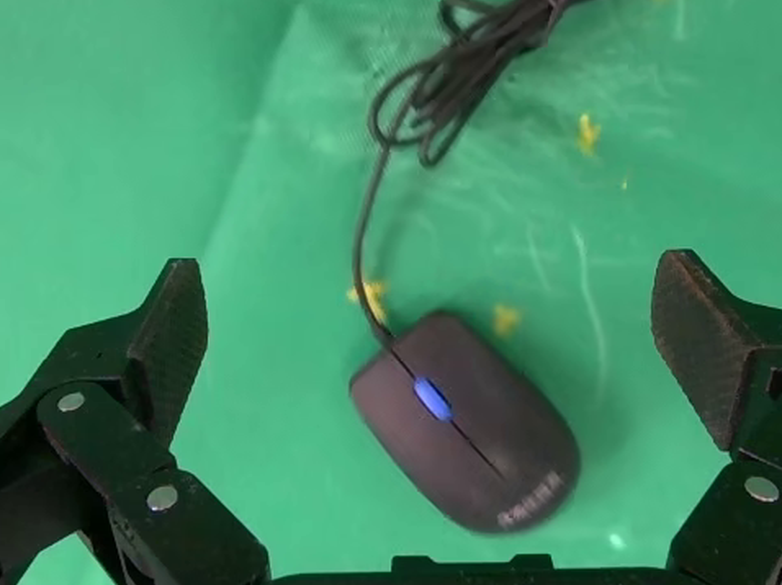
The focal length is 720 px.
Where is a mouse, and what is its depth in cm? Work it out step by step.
Position in the image: (467, 424)
Edge pixels: (412, 481), (524, 378)
Apparent size = sqrt((524 - 412)^2 + (481 - 378)^2) = 152 px
Real size: about 6.1 cm
Depth = focal length * real size / apparent size = 720 * 6.1 / 152 = 28.9 cm
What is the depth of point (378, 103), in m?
0.246
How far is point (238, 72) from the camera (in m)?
0.234
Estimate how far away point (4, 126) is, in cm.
22.6
